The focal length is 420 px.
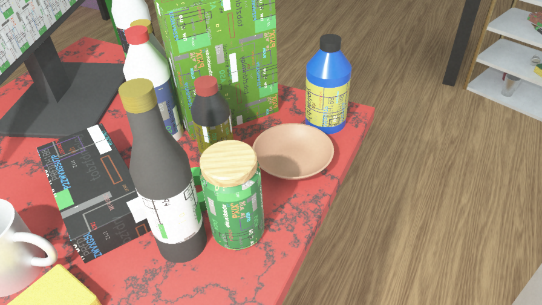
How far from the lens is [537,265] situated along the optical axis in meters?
1.31

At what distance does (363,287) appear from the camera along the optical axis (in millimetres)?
1282

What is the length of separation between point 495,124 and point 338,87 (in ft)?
4.88

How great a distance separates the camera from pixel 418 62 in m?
2.20

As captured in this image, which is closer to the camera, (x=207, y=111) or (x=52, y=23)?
(x=207, y=111)

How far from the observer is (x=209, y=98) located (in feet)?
1.80

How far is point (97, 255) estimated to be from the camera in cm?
51.1

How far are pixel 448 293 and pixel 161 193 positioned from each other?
1120mm

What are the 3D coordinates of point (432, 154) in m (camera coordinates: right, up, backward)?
(0.650, -0.009, -1.692)

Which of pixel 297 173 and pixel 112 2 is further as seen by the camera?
pixel 112 2

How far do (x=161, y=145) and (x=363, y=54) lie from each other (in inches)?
80.53

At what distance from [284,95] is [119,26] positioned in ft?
0.99

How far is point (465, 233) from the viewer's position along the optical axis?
1.41 metres

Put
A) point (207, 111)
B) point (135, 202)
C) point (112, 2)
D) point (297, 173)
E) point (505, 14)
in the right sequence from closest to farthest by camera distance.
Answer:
point (135, 202) < point (207, 111) < point (297, 173) < point (112, 2) < point (505, 14)

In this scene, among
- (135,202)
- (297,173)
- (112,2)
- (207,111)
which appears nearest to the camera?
(135,202)

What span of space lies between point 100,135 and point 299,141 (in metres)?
0.29

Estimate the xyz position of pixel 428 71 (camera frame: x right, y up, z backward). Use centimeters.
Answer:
(79.8, 40.9, -213.2)

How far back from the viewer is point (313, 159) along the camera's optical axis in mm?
620

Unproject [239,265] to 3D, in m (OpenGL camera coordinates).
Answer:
(-0.037, -0.134, -0.499)

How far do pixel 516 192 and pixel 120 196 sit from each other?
1.48 metres

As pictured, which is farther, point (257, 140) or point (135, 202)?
point (257, 140)

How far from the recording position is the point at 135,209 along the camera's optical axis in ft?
1.66

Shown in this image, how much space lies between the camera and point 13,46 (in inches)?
24.04
